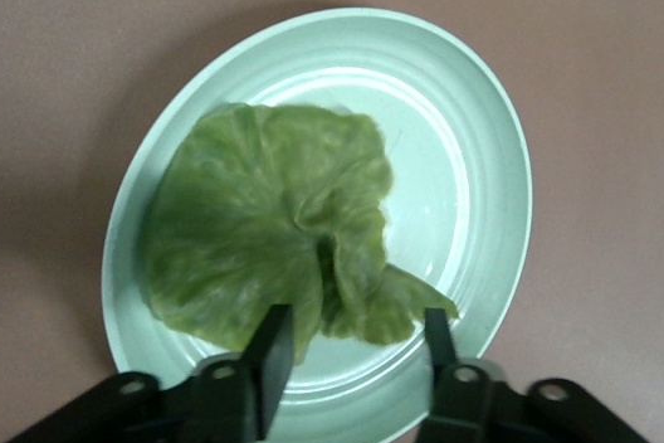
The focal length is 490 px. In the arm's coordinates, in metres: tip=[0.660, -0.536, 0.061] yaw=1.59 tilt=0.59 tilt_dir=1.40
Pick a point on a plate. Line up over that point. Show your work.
Plate: pixel (497, 146)
Going straight down, the gripper lands at: (300, 295)
Gap right in the image ≈ 0.105 m
Gap up in the image ≈ 0.053 m
Image right, in the arm's axes = (cos(yaw), sin(yaw)) = (cos(1.59), sin(1.59)) = (-0.019, 1.000)
Image up, in the arm's axes = (-sin(yaw), cos(yaw)) = (-1.000, -0.019)
Move = gap right · image right + gap up · image up = 0.105 · (-0.019, 1.000) + 0.053 · (-1.000, -0.019) = (-0.055, 0.104) m
Goal = tip + move = (0.660, -0.536) + (-0.055, 0.104) = (0.605, -0.432) m
Distance to move = √((-0.055)² + 0.104²) = 0.118 m
Lined up before moving (within 0.02 m)? 0.118 ≥ 0.02, so no
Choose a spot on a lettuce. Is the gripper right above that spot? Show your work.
Lettuce: pixel (272, 233)
Going straight down, the gripper lands at: (300, 295)
Gap right in the image ≈ -0.009 m
Gap up in the image ≈ 0.028 m
Image right, in the arm's axes = (cos(yaw), sin(yaw)) = (cos(1.59), sin(1.59)) = (-0.019, 1.000)
Image up, in the arm's axes = (-sin(yaw), cos(yaw)) = (-1.000, -0.019)
Move = gap right · image right + gap up · image up = -0.009 · (-0.019, 1.000) + 0.028 · (-1.000, -0.019) = (-0.028, -0.010) m
Goal = tip + move = (0.660, -0.536) + (-0.028, -0.010) = (0.632, -0.546) m
Distance to move = √((-0.028)² + (-0.010)²) = 0.030 m
Lined up (within 0.02 m)? 0.030 ≥ 0.02, so no
